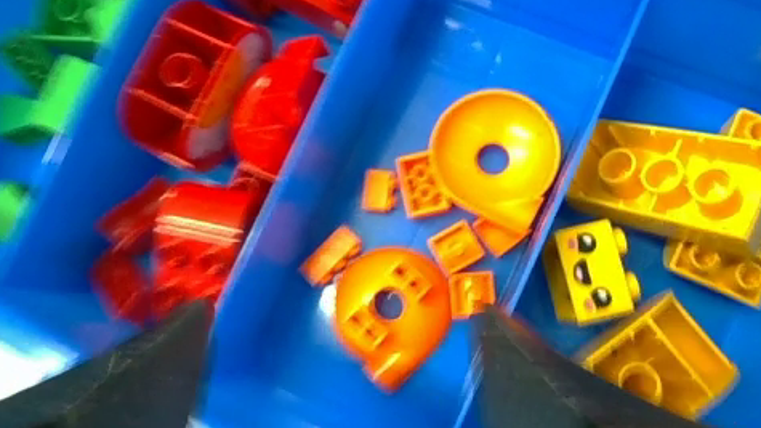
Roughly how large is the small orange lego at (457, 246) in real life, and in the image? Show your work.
True span ≈ 1.7 cm
Endpoints: (436, 257), (476, 237)
Span in the image = √((476 − 436)² + (257 − 237)²) = 45 px
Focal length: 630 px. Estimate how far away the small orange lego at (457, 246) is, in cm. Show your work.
Depth = focal length × true span ÷ span in the image = 630 × 1.7 ÷ 45 = 23.8 cm
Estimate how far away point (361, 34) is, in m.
0.21
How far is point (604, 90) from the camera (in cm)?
19.4
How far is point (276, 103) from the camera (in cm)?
22.9
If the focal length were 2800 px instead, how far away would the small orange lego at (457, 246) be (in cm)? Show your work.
Depth = focal length × true span ÷ span in the image = 2800 × 1.7 ÷ 45 = 105.8 cm
